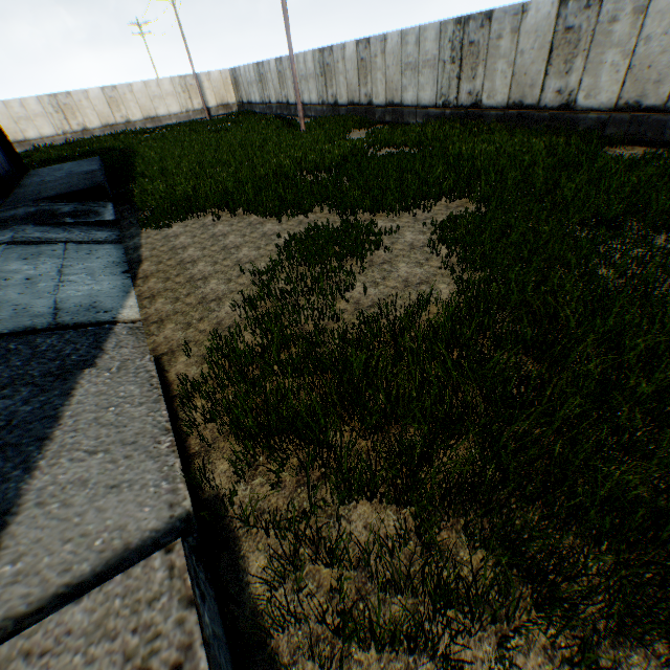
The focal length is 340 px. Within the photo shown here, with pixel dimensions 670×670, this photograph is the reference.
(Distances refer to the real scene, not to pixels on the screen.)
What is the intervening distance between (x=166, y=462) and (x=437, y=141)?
14176 mm

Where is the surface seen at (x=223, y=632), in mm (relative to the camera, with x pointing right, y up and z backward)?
(-729, -1948, -2191)

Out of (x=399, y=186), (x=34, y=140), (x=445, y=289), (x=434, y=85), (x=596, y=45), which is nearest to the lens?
(x=445, y=289)

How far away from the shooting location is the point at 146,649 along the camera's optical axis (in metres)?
1.81

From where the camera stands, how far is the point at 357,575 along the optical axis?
2527mm

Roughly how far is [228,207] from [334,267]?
4.88m

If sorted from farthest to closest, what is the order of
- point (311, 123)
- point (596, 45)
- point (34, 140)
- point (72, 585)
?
point (34, 140), point (311, 123), point (596, 45), point (72, 585)

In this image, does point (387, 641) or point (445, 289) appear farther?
point (445, 289)

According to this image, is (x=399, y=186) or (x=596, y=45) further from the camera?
(x=596, y=45)

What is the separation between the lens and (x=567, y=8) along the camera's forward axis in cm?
1009

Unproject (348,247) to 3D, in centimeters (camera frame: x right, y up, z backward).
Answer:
(26, 176, -675)

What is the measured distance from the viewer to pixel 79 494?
2.92m

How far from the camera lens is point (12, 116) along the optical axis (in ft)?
92.0

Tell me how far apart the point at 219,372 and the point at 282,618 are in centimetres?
276

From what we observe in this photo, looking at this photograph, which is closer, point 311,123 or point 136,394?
point 136,394

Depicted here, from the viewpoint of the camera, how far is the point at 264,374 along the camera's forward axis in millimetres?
4059

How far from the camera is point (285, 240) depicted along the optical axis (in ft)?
24.4

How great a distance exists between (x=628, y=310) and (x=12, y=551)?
637 cm

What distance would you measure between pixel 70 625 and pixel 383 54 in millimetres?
21749

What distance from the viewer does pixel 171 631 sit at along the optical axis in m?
1.85

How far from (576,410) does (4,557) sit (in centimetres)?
471

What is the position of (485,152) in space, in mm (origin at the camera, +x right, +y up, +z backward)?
(4575, 5564, -10203)

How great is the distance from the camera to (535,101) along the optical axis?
1180cm
